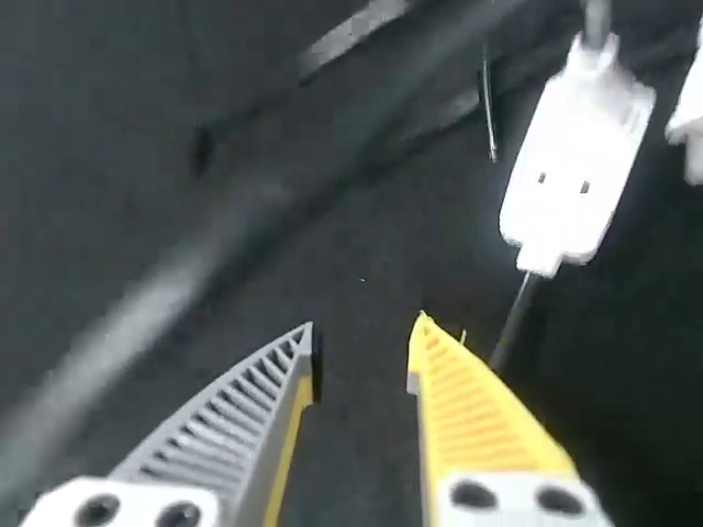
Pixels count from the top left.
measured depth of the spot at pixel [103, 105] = 0.240 m.
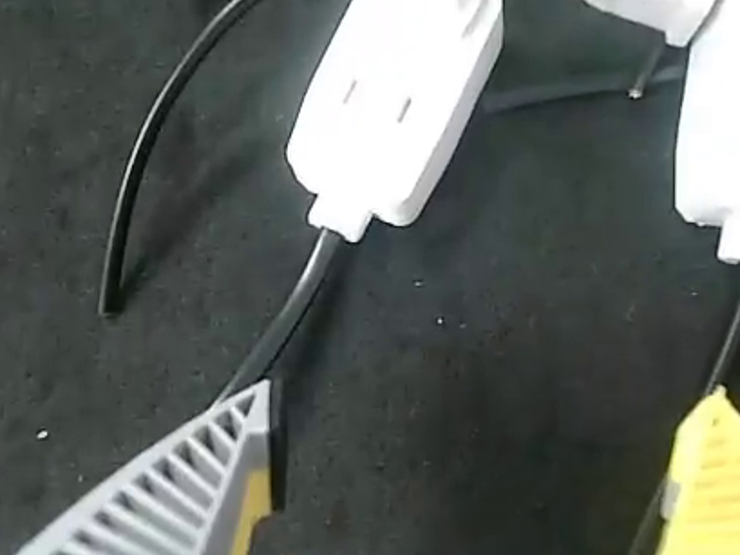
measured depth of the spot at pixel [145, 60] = 0.199 m.
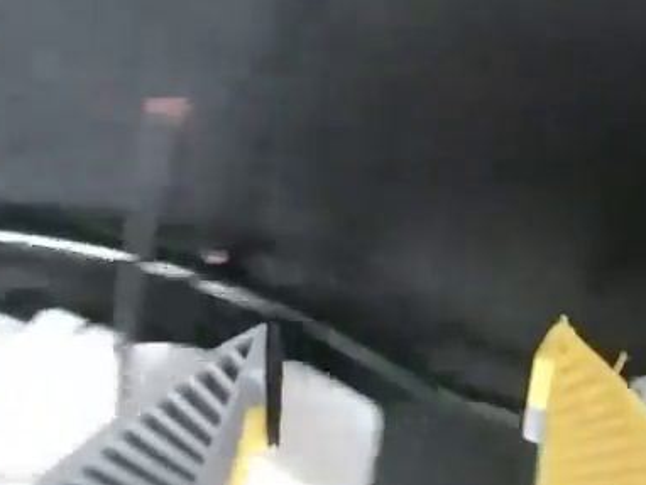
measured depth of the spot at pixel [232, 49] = 0.112 m.
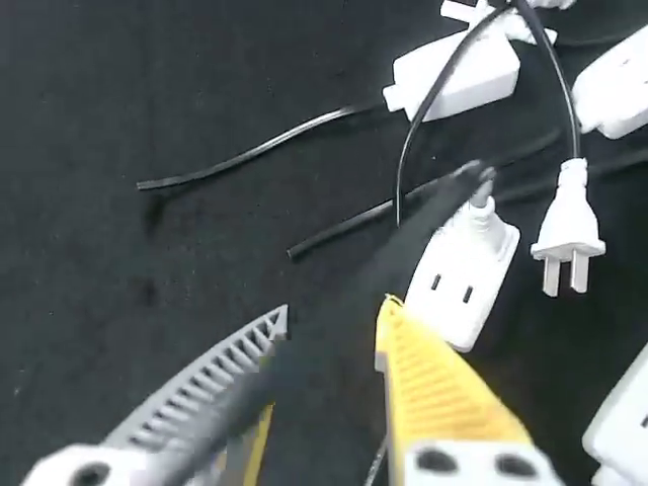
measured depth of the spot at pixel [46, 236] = 0.254 m.
